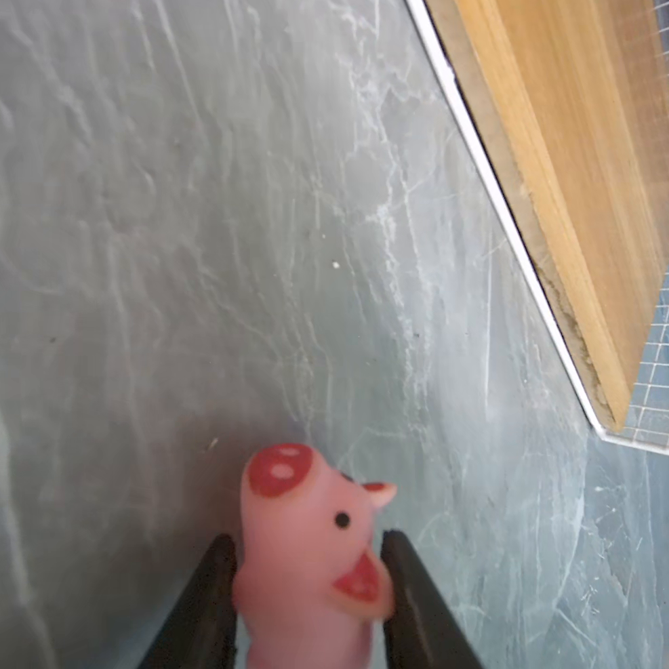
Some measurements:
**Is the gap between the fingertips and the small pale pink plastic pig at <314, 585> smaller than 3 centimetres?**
yes

